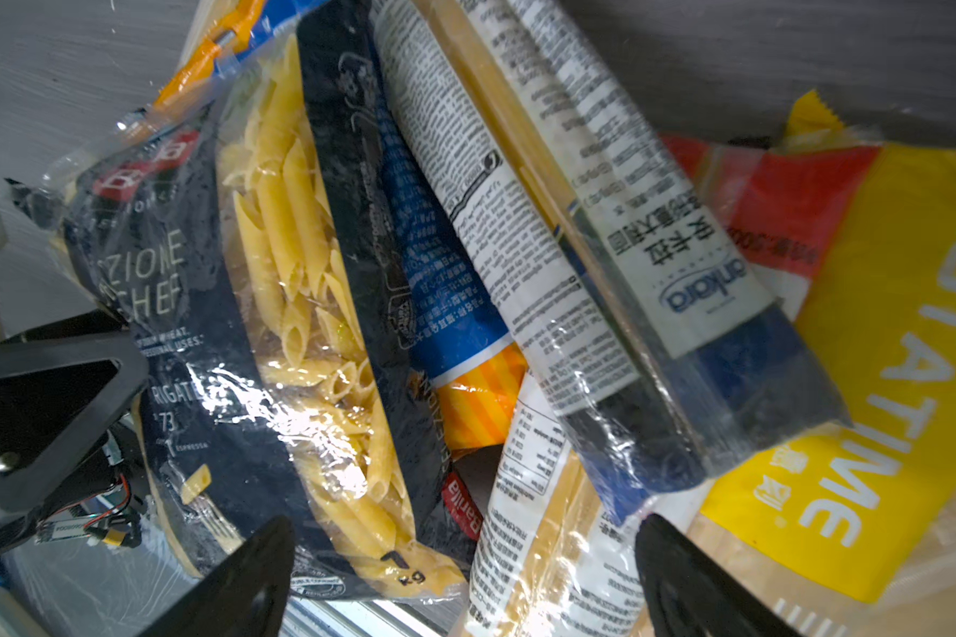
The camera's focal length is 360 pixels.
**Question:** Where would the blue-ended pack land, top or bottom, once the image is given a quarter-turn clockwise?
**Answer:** bottom

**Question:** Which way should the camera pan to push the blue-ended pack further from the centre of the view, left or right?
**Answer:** left

